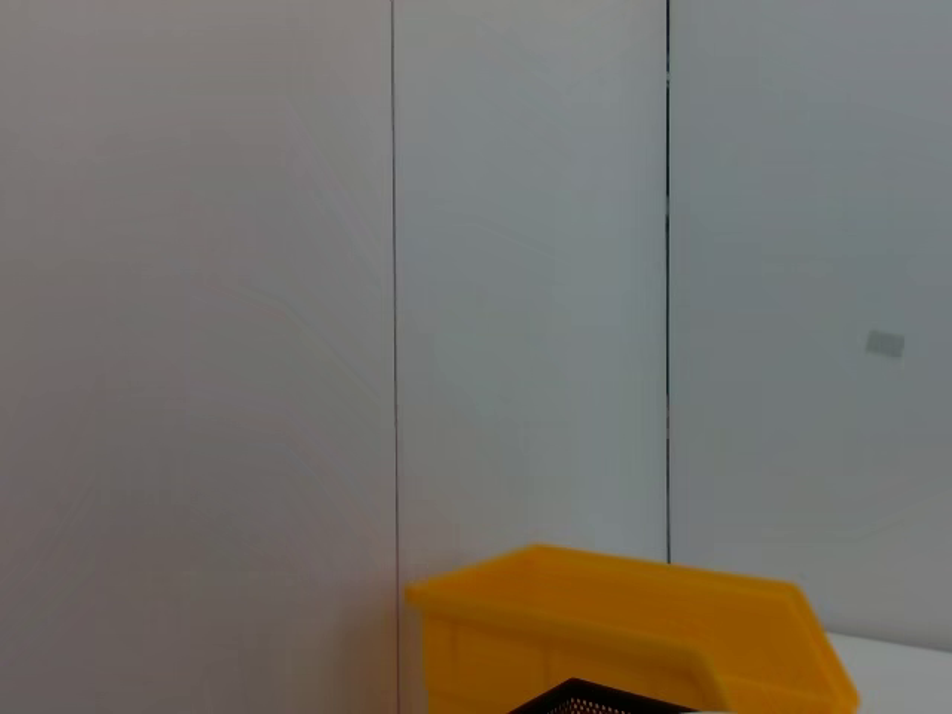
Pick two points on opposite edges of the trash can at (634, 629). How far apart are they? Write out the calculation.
Real size: about 22.7 cm
Edge pixels: (423, 629), (823, 629)
Size in the image = 823 - 423 = 400 px
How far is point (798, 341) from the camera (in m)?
0.842
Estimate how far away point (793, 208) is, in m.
0.842
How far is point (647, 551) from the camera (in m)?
0.889
